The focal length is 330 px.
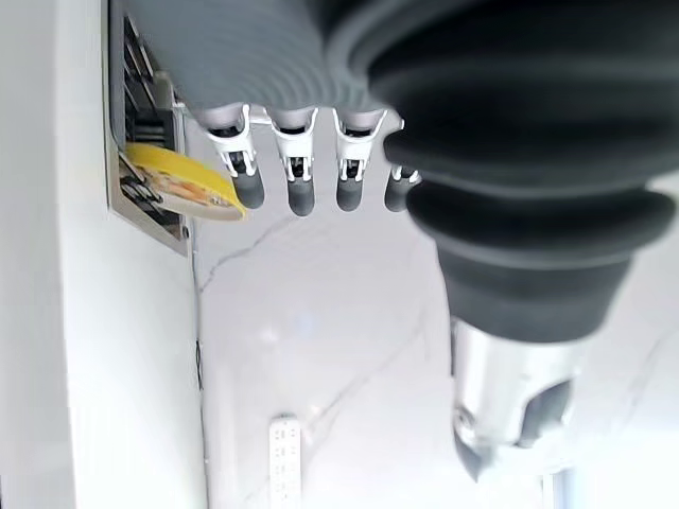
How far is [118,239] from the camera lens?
30.0 cm

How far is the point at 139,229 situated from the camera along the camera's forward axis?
359 millimetres

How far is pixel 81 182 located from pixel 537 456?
1.125 ft

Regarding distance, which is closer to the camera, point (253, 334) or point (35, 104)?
point (35, 104)

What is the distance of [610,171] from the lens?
69 millimetres

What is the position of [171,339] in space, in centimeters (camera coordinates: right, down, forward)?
(-25.5, 9.5, 49.0)

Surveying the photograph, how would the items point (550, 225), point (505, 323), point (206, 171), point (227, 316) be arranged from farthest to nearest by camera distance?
1. point (227, 316)
2. point (206, 171)
3. point (505, 323)
4. point (550, 225)

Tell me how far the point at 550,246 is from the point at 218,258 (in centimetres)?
76.6

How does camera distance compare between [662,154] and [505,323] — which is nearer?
[662,154]

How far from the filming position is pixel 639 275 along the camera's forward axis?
930 millimetres

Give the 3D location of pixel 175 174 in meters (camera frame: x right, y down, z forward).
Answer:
(-0.198, -0.120, 0.391)

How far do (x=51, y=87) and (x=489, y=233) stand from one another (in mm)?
289

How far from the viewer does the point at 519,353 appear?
0.392 feet

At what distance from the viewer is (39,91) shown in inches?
8.36

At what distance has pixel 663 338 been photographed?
3.104 feet

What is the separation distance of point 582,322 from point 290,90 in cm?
11.2

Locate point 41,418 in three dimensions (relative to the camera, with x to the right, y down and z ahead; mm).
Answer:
(-190, 90, 207)

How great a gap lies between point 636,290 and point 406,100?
1187 millimetres

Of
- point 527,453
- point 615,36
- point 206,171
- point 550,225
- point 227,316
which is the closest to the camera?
point 615,36

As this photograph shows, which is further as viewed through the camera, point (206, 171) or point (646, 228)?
point (206, 171)

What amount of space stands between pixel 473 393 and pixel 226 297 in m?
0.701

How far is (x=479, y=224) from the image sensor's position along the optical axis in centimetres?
8.2

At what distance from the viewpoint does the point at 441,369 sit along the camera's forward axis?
3.046ft
